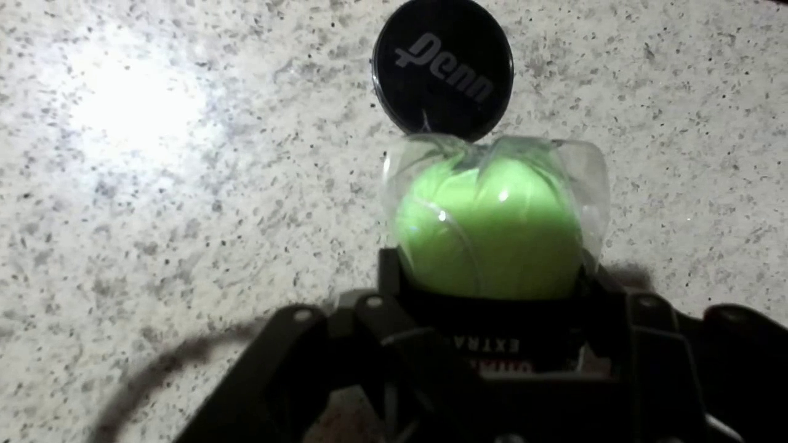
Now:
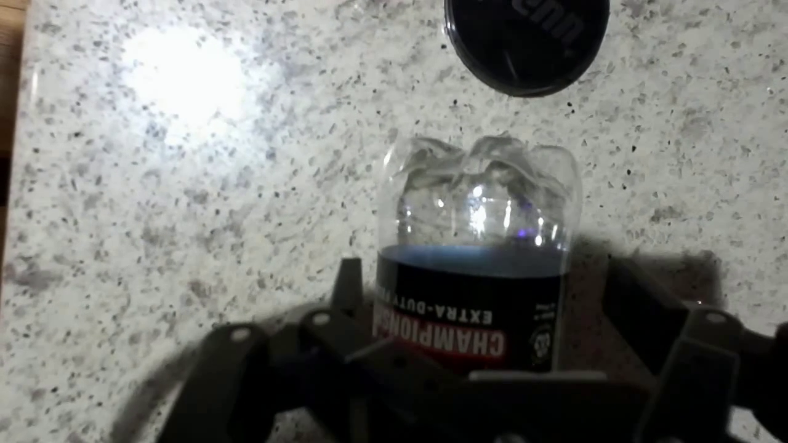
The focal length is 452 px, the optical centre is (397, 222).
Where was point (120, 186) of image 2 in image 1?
[70, 242]
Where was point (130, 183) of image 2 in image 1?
[81, 238]
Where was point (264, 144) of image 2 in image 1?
[210, 197]
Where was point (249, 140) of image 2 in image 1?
[196, 194]
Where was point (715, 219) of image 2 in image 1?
[613, 246]
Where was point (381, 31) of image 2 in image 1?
[316, 93]
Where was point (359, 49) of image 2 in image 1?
[296, 109]
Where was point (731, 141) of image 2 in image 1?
[623, 179]
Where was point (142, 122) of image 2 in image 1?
[91, 181]
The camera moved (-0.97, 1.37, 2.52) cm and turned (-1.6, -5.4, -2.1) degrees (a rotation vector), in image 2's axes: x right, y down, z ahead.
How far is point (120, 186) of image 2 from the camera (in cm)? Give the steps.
Same point in image 1: (70, 242)
Lens distortion: small
With the camera's turn undone = (70, 242) rotated by (1.6, 5.4, 2.1) degrees = (131, 218)
Disparity in y = 218 - 186 = 32 px
Pixels from centre = 218 - 222 = -4 px
Depth = (focal length * move down - pixels from centre * move ahead) / disparity = (452 * 1.37 - (-4) * 2.52) / 32 = (619.24 - (-10.08)) / 32 = 629.32 / 32 = 19.7 cm
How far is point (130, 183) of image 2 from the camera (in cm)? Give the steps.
Same point in image 1: (81, 238)
Lens distortion: small
With the camera's turn undone = (81, 238) rotated by (1.6, 5.4, 2.1) degrees = (141, 215)
Disparity in y = 215 - 183 = 32 px
Pixels from centre = 215 - 222 = -7 px
Depth = (focal length * move down - pixels from centre * move ahead) / disparity = (452 * 1.37 - (-7) * 2.52) / 32 = (619.24 - (-17.64)) / 32 = 636.88 / 32 = 19.9 cm
